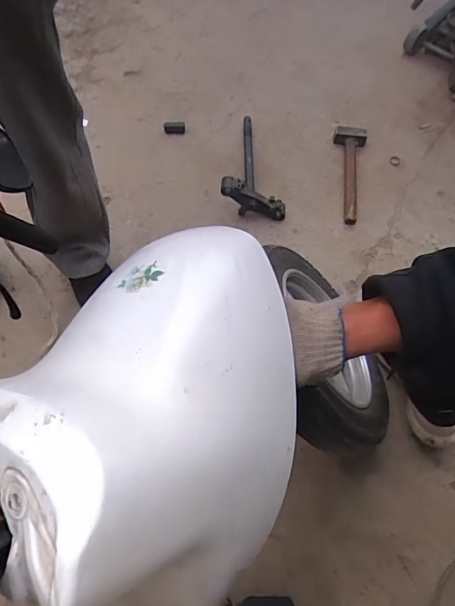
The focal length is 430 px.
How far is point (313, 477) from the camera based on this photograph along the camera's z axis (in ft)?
2.602

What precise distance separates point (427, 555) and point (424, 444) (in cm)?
19.2

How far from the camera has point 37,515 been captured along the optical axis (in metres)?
0.227

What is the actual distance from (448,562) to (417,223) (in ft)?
2.600

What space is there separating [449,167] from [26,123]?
1.176m

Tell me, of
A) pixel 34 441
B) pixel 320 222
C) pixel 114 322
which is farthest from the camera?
pixel 320 222

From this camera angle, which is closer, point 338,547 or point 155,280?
point 155,280

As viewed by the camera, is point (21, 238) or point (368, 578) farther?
point (368, 578)

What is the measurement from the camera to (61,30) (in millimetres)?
2187

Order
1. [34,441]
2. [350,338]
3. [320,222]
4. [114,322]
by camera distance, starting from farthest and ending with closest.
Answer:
[320,222] → [350,338] → [114,322] → [34,441]

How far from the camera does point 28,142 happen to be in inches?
24.48

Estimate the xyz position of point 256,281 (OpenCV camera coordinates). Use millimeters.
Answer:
(27, -20, 400)

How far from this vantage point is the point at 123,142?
130.0 centimetres

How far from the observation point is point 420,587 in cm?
73.2

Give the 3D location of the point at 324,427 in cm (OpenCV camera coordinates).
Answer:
(13.6, 17.3, 59.7)

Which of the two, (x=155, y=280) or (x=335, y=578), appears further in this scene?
(x=335, y=578)

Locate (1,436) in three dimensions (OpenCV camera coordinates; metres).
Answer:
(-0.132, 0.078, 0.250)

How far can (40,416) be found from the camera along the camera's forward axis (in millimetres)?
252

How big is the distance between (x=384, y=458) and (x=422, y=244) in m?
0.572

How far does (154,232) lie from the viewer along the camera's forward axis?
115.2 cm

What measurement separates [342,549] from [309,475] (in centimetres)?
13.3

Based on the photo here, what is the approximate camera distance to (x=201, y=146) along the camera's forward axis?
1352 mm

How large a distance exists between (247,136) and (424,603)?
118.9cm
